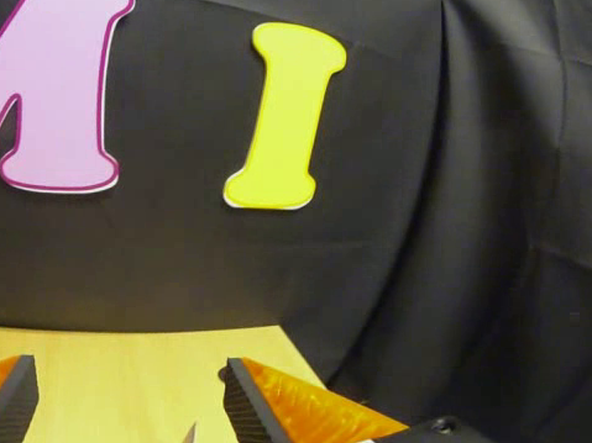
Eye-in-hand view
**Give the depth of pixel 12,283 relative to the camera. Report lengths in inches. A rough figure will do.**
17

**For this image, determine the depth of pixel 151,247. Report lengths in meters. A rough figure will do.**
0.53

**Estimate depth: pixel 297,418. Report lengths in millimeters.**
110

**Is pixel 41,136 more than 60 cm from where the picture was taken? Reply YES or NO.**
NO.

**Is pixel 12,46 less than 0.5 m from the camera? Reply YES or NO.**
YES.

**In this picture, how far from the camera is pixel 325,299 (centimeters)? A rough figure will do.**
78

